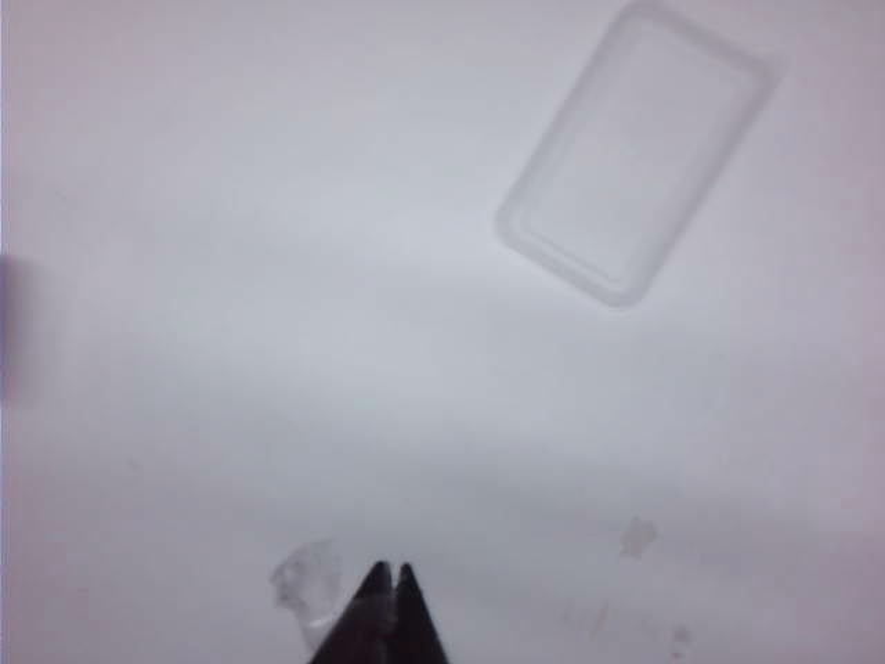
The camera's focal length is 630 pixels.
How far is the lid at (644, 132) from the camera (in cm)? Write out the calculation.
Physical size ~ 12.2 cm
Endpoints: (558, 276), (707, 31)
Apparent size = sqrt((707 - 558)**2 + (276 - 31)**2) = 287 px
Depth = focal length * physical size / apparent size = 630 * 12.2 / 287 = 26.8 cm
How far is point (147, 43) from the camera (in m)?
0.294
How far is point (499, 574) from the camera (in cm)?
26.9
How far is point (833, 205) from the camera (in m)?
0.263
